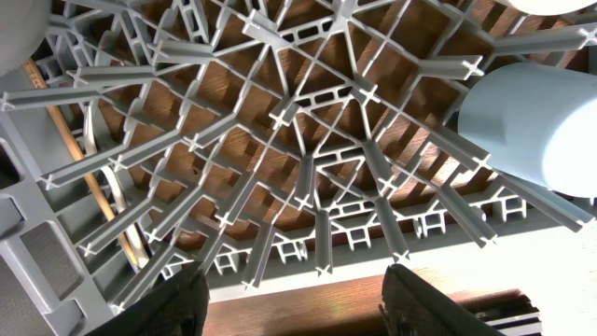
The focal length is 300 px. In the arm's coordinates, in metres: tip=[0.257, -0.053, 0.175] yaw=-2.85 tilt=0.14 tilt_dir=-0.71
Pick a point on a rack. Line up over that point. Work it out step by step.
Rack: pixel (308, 168)
Where the gripper would land: (311, 148)
Offset right in the image ≈ -0.002 m
Offset up in the image ≈ -0.010 m
Image right, in the arm's axes = (cos(yaw), sin(yaw)) = (cos(-2.85), sin(-2.85)) = (-0.958, -0.287)
Image up, in the arm's axes = (-sin(yaw), cos(yaw)) = (0.287, -0.958)
Move = offset right × image right + offset up × image up = -0.002 × (-0.958, -0.287) + (-0.010) × (0.287, -0.958) = (-0.001, 0.010) m
New position = tip + move = (0.257, -0.053) + (-0.001, 0.010) = (0.256, -0.043) m
Length of the move = √((-0.001)² + 0.010²) = 0.010 m
Lined up before moving (within 0.02 m)? 0.010 < 0.02, so yes
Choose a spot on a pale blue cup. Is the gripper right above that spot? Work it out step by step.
Pale blue cup: pixel (532, 122)
Where the gripper would land: (311, 148)
Offset right in the image ≈ 0.118 m
Offset up in the image ≈ 0.036 m
Image right, in the arm's axes = (cos(yaw), sin(yaw)) = (cos(-2.85), sin(-2.85)) = (-0.958, -0.287)
Image up, in the arm's axes = (-sin(yaw), cos(yaw)) = (0.287, -0.958)
Move = offset right × image right + offset up × image up = 0.118 × (-0.958, -0.287) + 0.036 × (0.287, -0.958) = (-0.103, -0.068) m
New position = tip + move = (0.257, -0.053) + (-0.103, -0.068) = (0.154, -0.121) m
Length of the move = √((-0.103)² + (-0.068)²) = 0.123 m
Lined up (within 0.02 m)? 0.123 ≥ 0.02, so no
